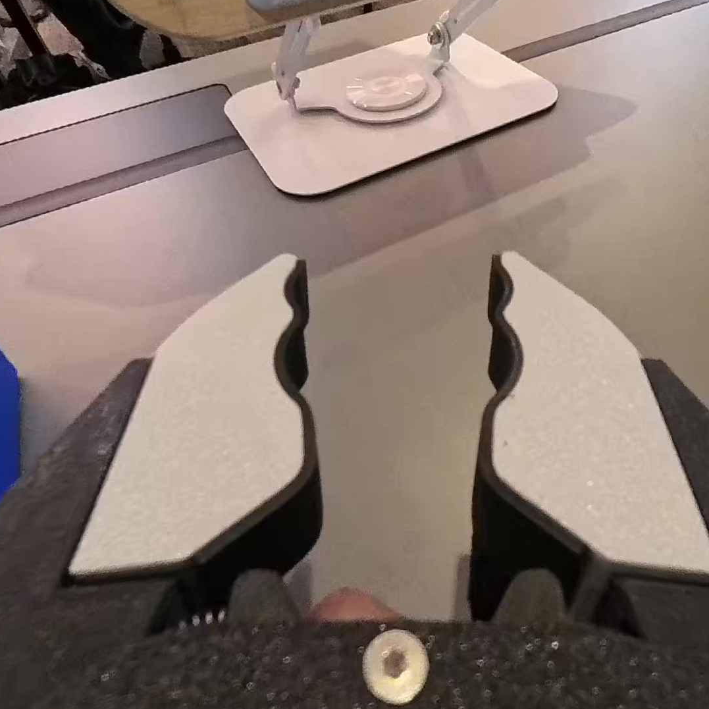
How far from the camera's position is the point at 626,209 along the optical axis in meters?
0.29

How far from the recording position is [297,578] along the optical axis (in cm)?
20.1

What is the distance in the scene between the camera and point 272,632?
56 mm

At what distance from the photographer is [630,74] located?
375 millimetres

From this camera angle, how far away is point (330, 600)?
0.19 meters

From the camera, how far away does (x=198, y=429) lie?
3.25 inches

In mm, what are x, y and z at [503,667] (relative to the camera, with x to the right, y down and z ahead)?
(14, 28, 51)

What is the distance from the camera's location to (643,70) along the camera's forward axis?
1.228 feet

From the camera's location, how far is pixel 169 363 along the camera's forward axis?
9.5cm

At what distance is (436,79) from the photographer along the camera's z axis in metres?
0.39
